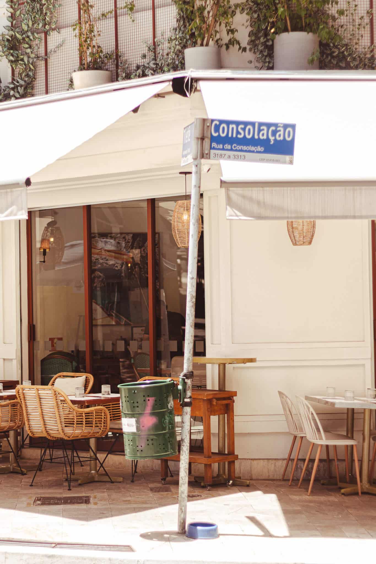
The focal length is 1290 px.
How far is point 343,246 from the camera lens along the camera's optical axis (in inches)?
554

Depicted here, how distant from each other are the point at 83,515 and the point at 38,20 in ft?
25.7

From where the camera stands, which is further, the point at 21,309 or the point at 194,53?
the point at 21,309

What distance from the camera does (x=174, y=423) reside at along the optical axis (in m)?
9.24

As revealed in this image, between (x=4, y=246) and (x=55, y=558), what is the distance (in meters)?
9.23

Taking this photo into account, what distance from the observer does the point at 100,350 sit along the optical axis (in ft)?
52.9

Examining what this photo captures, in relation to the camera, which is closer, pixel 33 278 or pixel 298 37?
pixel 298 37

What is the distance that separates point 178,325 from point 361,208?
6220 millimetres

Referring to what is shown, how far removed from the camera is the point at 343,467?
13.6 meters

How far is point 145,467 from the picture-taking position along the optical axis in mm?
14781

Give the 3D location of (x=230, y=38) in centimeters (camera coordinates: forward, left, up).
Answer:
(1409, -46, 266)

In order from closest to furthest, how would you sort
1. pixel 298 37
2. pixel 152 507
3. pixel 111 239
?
pixel 152 507, pixel 298 37, pixel 111 239

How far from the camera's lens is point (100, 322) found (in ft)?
52.9

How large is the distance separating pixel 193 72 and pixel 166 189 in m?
3.19

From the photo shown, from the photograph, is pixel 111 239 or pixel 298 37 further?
pixel 111 239

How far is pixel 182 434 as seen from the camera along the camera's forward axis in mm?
8812

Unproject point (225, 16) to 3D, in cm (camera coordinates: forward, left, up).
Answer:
(1387, -40, 285)

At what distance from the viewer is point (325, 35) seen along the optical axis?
44.3 feet

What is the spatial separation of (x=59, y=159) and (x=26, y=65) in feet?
5.42

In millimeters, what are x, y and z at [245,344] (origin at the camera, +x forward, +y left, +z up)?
(14055, -628, -684)

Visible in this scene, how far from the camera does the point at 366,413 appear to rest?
40.6 ft

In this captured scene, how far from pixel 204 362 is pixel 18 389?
1918 mm

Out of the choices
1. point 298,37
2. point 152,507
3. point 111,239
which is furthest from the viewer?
point 111,239
